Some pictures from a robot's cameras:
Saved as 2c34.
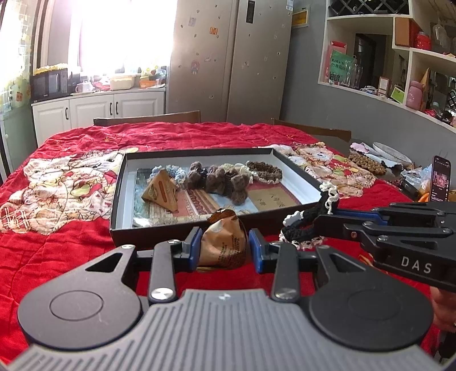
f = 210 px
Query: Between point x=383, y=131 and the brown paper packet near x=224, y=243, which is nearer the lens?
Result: the brown paper packet near x=224, y=243
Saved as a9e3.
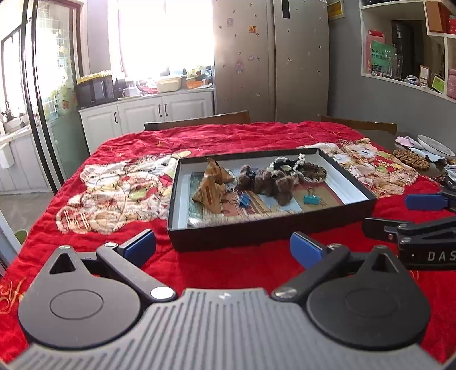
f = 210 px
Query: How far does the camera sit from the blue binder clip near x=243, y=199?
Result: 34.2 cm
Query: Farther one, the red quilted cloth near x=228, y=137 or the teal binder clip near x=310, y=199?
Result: the red quilted cloth
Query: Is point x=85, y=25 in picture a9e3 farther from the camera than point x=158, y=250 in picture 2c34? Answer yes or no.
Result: yes
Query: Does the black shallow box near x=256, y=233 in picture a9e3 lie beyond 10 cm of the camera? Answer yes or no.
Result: yes
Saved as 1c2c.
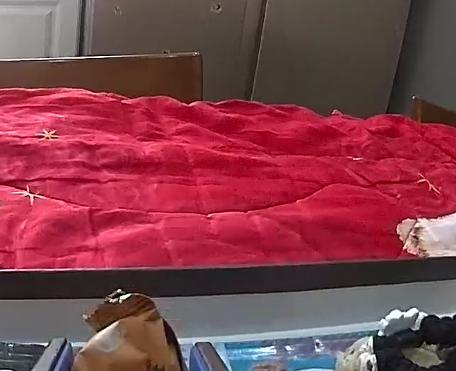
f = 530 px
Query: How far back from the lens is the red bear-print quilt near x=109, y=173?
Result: 37.6 cm
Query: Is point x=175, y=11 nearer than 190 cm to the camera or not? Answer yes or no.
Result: yes
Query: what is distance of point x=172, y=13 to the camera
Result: 129.4 cm
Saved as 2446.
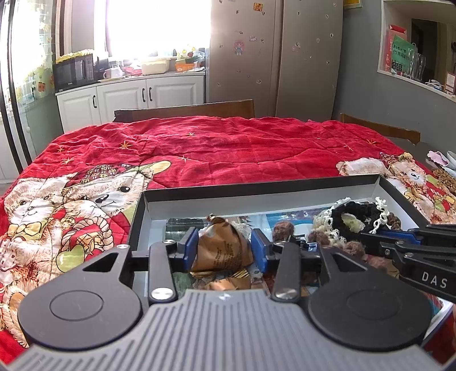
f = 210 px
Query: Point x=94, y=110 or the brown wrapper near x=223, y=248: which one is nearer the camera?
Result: the brown wrapper near x=223, y=248
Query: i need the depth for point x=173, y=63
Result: 160.3 cm
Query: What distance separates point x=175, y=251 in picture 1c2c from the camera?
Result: 30.4 cm
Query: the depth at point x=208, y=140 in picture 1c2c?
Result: 46.4 cm
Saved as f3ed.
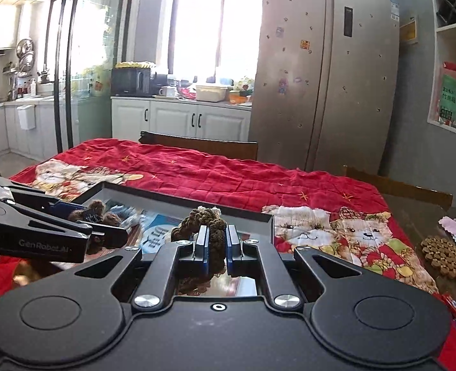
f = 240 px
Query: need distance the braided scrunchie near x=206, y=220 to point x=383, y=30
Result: 163.5 cm
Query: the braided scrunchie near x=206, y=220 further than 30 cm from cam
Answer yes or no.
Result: no
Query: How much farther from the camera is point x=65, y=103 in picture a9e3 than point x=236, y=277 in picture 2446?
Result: 145.6 cm
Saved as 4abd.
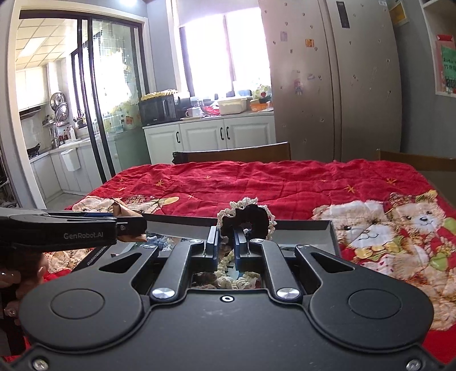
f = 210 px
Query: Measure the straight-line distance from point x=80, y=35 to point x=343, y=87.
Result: 216.6 cm
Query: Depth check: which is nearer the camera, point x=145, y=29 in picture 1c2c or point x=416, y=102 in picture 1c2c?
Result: point x=416, y=102 in picture 1c2c
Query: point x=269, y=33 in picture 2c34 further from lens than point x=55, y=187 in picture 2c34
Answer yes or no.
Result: yes
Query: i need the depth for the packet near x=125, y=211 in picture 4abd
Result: 20.9 cm
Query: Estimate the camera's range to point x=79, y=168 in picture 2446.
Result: 30.1 cm
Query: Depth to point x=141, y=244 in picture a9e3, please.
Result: 12.0 cm
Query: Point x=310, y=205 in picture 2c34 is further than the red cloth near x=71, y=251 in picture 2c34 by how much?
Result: 7.7 cm
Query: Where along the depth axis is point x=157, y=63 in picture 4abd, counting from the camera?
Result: 213.5 cm
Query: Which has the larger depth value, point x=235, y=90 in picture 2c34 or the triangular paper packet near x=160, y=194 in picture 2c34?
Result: point x=235, y=90 in picture 2c34
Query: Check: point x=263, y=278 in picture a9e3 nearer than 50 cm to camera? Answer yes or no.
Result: yes
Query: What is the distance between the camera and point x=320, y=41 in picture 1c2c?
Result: 143.1 cm
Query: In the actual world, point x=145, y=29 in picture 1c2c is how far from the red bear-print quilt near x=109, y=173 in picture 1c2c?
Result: 100.3 cm
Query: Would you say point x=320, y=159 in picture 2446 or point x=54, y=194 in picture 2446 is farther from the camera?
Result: point x=320, y=159 in picture 2446
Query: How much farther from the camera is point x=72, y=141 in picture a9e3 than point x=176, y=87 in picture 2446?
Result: 25.5 cm
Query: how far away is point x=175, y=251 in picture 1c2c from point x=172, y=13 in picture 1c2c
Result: 110.4 cm
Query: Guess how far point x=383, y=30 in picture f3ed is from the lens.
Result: 100.9 cm
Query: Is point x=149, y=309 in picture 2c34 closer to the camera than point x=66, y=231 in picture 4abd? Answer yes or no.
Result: yes
